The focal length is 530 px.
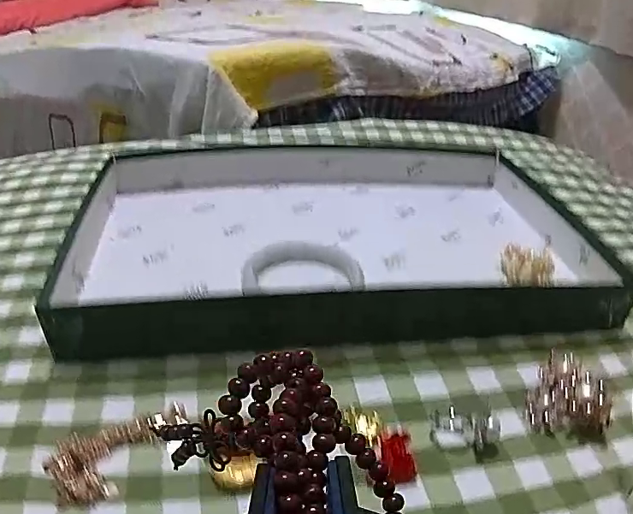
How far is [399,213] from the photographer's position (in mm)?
397

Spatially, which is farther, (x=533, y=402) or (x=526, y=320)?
(x=526, y=320)

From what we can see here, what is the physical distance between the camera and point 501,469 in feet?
0.650

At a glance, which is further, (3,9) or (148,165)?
(3,9)

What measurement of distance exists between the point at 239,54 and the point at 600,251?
0.525 metres

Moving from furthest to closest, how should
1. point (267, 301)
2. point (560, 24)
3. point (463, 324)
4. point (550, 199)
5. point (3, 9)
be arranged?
point (3, 9), point (560, 24), point (550, 199), point (463, 324), point (267, 301)

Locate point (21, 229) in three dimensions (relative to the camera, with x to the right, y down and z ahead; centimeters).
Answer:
(-22.7, -2.9, 36.3)

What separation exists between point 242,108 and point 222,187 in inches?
9.94

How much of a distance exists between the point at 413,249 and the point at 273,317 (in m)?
0.141

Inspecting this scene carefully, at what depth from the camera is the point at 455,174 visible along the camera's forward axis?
0.450 m

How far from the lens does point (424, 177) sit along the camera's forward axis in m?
0.448

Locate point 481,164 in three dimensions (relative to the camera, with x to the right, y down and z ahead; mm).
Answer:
(146, -86, 450)

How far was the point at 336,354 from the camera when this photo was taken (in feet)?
0.841

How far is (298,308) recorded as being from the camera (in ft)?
0.794

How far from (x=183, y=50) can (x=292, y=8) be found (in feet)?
3.346

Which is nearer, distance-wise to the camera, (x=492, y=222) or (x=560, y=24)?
(x=492, y=222)

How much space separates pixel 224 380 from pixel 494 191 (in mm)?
321

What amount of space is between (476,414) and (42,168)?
452 millimetres

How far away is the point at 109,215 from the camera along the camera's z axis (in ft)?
1.239

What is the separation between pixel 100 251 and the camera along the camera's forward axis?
33.1cm

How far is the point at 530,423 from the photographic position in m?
0.221

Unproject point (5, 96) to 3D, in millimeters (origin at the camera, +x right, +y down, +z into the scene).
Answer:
(-683, -391, 992)

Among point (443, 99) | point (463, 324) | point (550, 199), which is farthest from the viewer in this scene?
point (443, 99)
